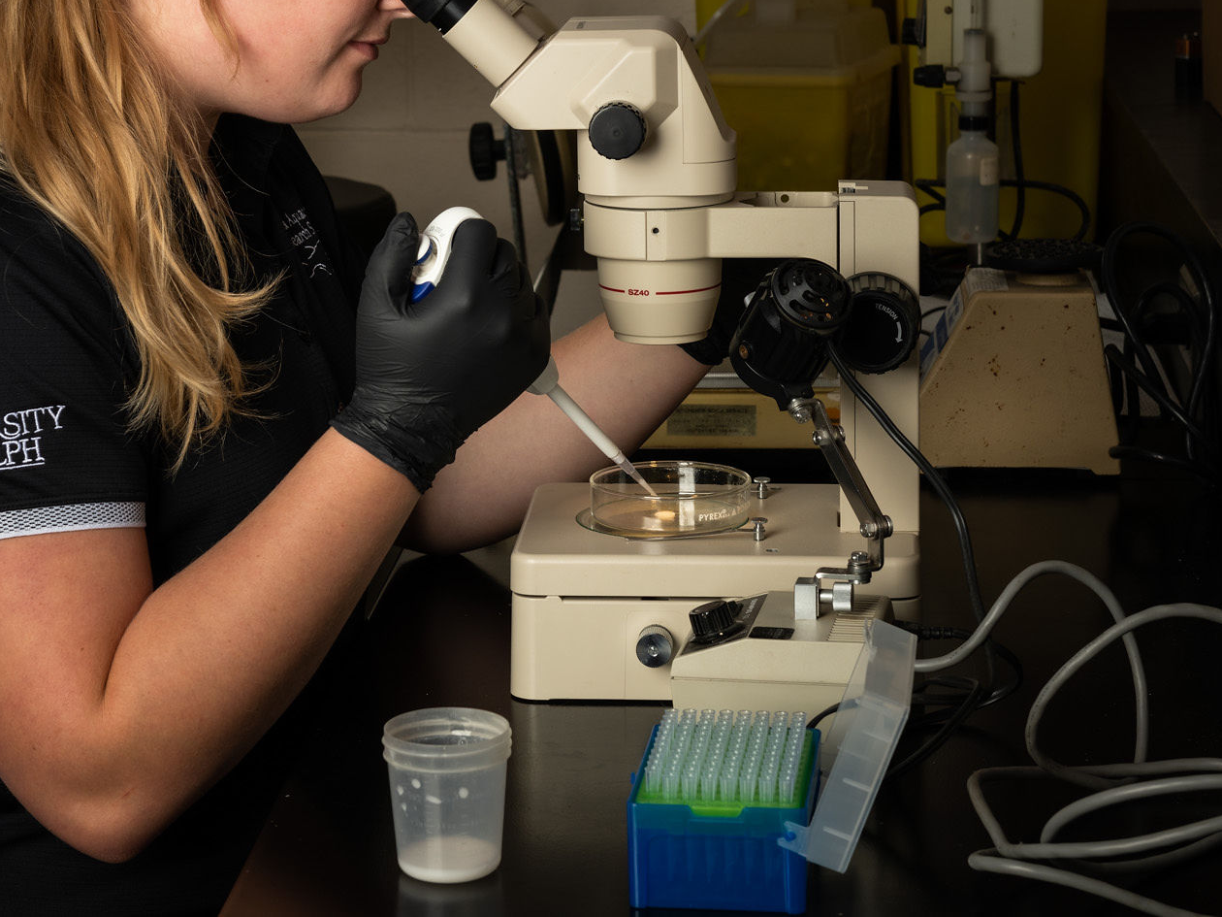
Can you estimate how far the black nitrile glove seen at <440, 347> is from the petri dish seen at <669, 501> (metres)?
0.22
Need depth of the petri dish seen at <669, 501> from the camera. (Unit: metres)
1.60
What's the camera's distance to the black nitrile glove seen at <440, 347> (metres)?
1.44
Give me the depth of pixel <722, 599>. (Unit: metres)
1.52
What depth would a depth sensor at the camera report for pixel <251, 638> (metres)?
1.42
Let me know the depth of pixel <435, 261>. (Unit: metres)
1.46
What's the camera's distance to pixel <599, 147> (metres)?
1.47
What's the spatial distance between pixel <251, 638> and pixel <435, 261> (metres)?
0.21
